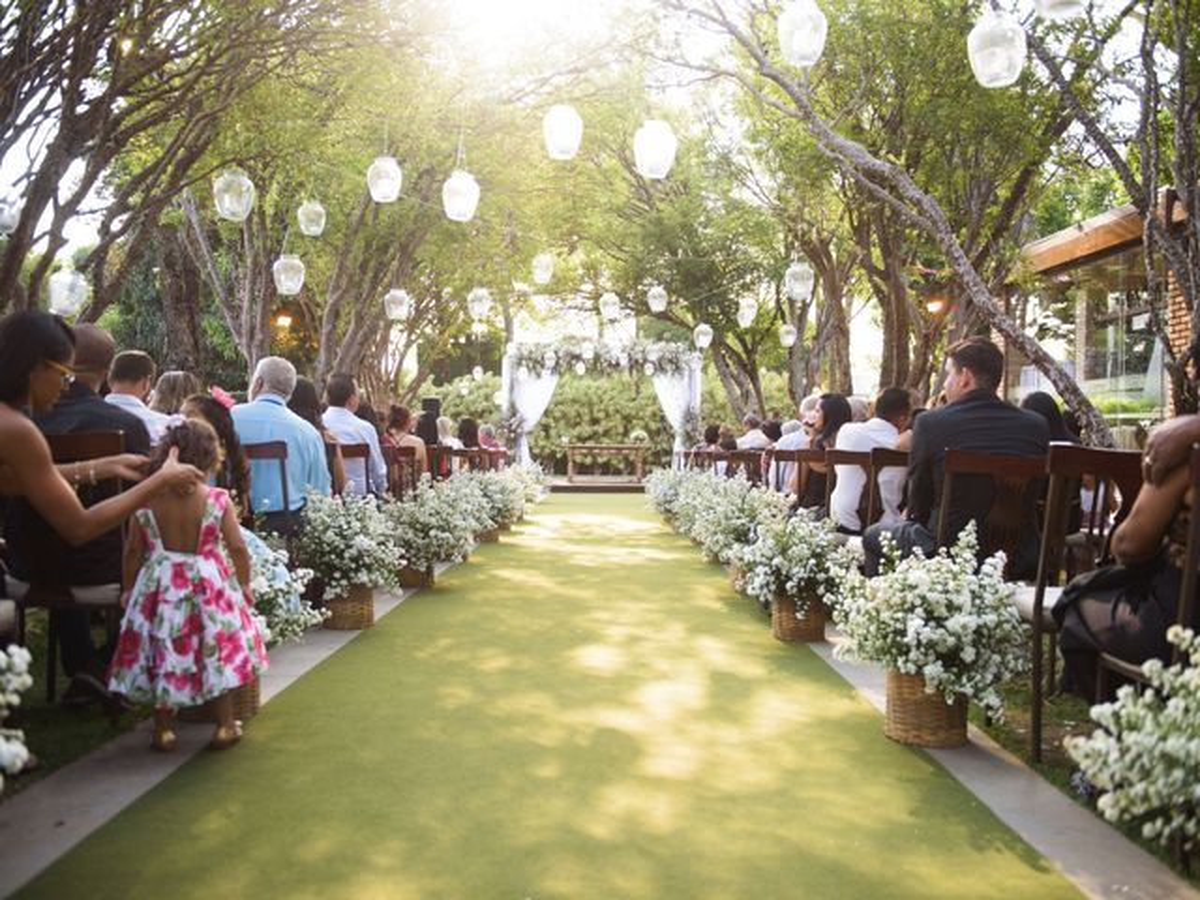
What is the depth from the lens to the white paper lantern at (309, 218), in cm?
1107.0
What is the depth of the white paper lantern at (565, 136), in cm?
824.2
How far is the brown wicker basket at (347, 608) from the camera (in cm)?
740.6
